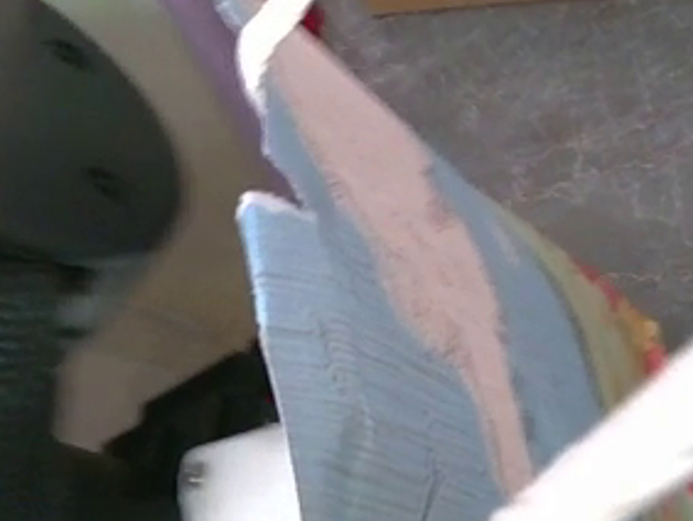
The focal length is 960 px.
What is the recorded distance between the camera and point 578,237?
39.8cm

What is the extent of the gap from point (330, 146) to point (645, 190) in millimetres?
296

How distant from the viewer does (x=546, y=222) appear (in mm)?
410

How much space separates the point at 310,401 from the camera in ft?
0.331

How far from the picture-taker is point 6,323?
4.21 inches

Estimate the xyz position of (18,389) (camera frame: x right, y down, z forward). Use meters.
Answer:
(-0.040, 0.016, 0.115)

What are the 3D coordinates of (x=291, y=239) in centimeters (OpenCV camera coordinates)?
(-0.6, -0.2, 10.9)

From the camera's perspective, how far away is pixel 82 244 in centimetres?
10.8

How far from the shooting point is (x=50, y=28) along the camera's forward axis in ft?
0.439

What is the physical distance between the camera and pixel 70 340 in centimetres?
11.5

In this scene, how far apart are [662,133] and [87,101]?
319 millimetres

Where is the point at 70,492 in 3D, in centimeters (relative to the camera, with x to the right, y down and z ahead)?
(-5.0, 4.2, 17.2)

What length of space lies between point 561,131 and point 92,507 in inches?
12.01

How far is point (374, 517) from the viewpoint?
10.2 centimetres

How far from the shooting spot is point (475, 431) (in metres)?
0.126
